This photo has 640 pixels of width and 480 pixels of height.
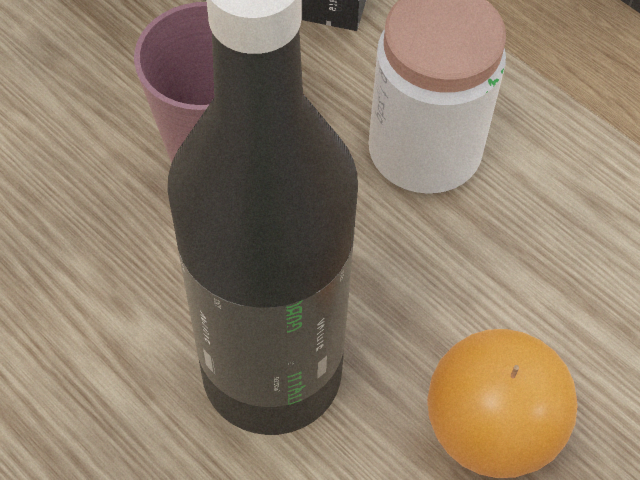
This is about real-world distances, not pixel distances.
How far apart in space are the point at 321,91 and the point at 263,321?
26.5cm

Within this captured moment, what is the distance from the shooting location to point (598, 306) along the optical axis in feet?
2.078

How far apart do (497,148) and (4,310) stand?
11.98 inches

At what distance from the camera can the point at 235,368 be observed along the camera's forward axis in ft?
1.717

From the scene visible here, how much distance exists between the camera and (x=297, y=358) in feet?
1.684

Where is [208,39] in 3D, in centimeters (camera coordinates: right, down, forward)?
(-6.2, -11.2, 62.8)

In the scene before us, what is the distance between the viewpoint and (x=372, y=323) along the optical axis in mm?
626

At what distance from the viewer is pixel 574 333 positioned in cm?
62.5

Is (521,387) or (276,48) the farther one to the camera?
(521,387)

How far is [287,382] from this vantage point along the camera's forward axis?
0.534 meters

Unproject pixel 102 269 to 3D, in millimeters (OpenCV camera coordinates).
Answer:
(-123, 17, 640)

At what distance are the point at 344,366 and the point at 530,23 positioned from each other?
1.235m

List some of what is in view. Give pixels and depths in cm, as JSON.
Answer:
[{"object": "bottle", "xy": [264, 226], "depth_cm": 42.0}]

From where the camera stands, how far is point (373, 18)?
735 mm

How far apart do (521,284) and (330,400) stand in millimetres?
132

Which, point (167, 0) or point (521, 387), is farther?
point (167, 0)

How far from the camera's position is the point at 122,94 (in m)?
0.701

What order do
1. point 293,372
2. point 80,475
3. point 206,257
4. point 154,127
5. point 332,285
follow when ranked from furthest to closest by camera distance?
point 154,127 > point 80,475 > point 293,372 > point 332,285 > point 206,257
